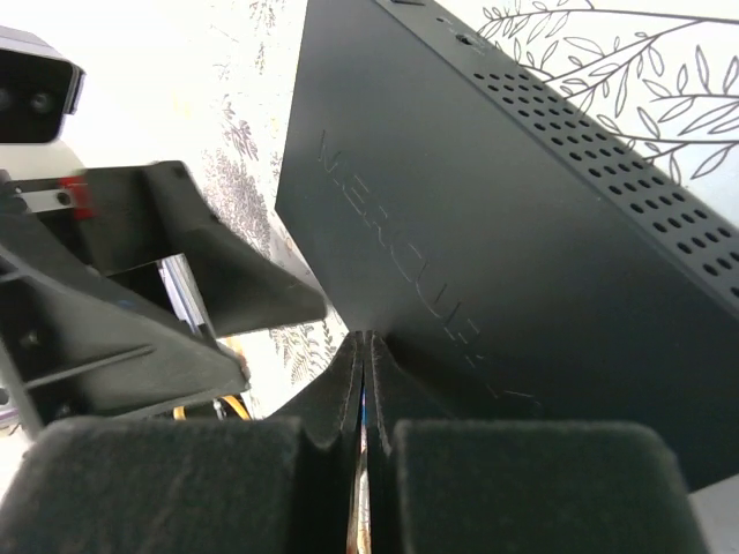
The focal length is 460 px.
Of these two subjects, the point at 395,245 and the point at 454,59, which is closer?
the point at 454,59

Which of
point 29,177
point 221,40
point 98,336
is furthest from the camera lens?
point 221,40

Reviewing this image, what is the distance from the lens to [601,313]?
8.2 centimetres

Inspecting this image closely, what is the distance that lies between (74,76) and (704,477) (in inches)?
10.44

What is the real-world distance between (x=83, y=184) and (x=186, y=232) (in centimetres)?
5.1

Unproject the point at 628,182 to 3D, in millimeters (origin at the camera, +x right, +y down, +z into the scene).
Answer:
(48, -18, 84)

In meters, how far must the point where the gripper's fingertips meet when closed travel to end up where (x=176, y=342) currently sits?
0.064

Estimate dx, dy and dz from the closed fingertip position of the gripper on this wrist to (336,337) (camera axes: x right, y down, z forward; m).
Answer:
(-0.016, 0.010, 0.089)

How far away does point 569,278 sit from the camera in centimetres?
8.6

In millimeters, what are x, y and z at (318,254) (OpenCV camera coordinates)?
(-20, -11, 175)

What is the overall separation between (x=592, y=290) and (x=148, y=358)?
14.0 cm

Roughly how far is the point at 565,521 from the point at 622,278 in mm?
59

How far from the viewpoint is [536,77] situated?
0.109 meters

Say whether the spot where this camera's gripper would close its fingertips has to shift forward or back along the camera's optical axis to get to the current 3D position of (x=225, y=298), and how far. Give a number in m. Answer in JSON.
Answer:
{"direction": "forward", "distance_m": 0.095}

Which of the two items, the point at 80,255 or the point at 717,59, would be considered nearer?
the point at 717,59

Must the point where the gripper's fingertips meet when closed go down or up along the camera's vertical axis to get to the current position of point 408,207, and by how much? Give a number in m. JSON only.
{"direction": "up", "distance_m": 0.039}

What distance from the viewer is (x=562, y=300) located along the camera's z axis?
88 mm

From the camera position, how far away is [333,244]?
0.535 ft

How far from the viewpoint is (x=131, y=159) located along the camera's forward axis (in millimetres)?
588

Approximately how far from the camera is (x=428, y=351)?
129mm

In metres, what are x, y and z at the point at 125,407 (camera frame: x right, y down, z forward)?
(-0.089, 0.046, 0.164)

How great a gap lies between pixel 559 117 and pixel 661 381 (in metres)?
0.056

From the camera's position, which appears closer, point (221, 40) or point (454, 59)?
point (454, 59)

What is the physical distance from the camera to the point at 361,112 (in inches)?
5.13

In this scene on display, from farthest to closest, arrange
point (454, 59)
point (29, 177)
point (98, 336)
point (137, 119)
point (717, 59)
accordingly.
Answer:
point (137, 119) → point (29, 177) → point (98, 336) → point (454, 59) → point (717, 59)

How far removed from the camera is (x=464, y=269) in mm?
110
